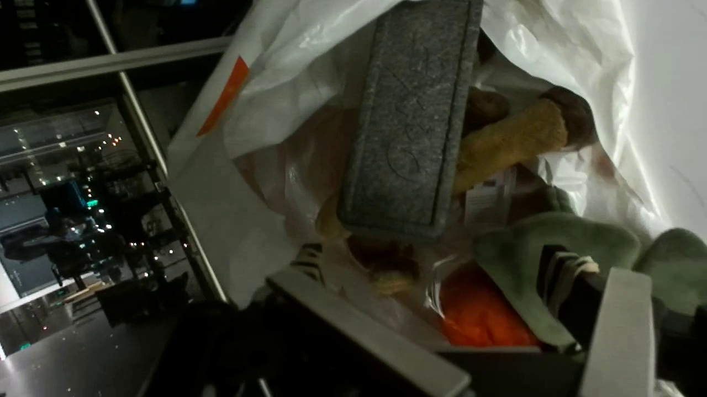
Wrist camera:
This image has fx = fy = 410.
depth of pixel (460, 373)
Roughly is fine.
About 7 cm.
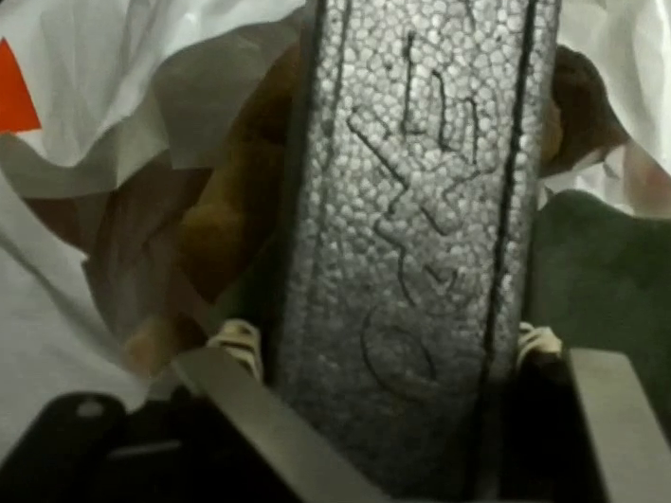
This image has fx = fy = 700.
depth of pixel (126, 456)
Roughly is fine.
About 10 cm.
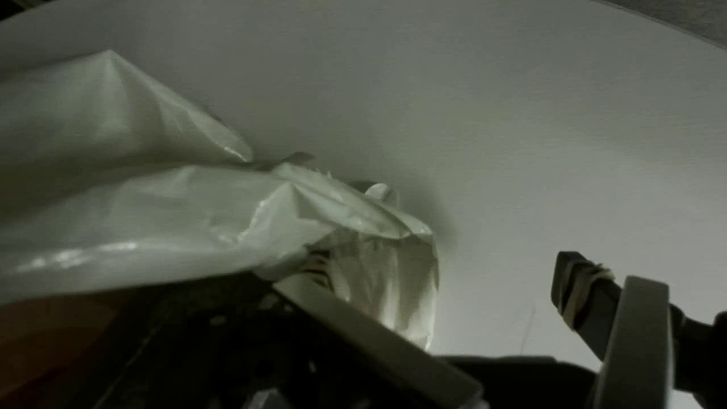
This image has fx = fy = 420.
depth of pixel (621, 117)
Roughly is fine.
About 20 cm.
